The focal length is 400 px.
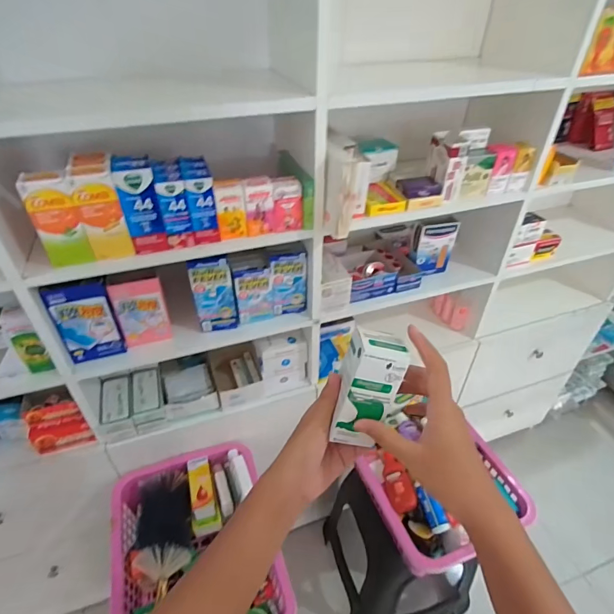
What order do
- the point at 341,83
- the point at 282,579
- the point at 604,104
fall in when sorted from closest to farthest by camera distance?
the point at 282,579, the point at 341,83, the point at 604,104

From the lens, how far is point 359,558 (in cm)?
116.0

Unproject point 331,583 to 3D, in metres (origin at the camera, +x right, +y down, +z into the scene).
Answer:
(0.076, 0.850, 1.239)

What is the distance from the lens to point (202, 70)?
70.2cm

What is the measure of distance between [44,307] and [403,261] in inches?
30.88

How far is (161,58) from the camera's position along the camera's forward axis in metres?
0.65

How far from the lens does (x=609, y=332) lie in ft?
5.11

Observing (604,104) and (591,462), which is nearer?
(604,104)

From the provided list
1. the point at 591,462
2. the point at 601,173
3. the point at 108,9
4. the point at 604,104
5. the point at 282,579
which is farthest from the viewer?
the point at 591,462

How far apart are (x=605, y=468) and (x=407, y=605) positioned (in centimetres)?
101.0

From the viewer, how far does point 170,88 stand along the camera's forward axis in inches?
26.53

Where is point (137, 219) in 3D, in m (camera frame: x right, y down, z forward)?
(-0.262, -0.136, 0.624)

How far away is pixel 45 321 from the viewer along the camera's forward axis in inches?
26.62

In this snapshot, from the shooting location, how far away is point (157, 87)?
0.66 meters

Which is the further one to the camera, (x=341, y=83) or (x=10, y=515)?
(x=10, y=515)

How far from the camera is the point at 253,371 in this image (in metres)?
0.99

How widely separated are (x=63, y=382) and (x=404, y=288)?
0.73 meters

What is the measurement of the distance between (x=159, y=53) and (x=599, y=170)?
98.4 cm

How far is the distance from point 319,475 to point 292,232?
1.482 feet

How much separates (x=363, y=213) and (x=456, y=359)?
607 mm

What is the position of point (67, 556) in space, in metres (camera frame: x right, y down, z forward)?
(-0.654, 0.681, 1.098)

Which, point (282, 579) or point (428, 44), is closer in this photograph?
point (282, 579)

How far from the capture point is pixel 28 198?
1.825 ft
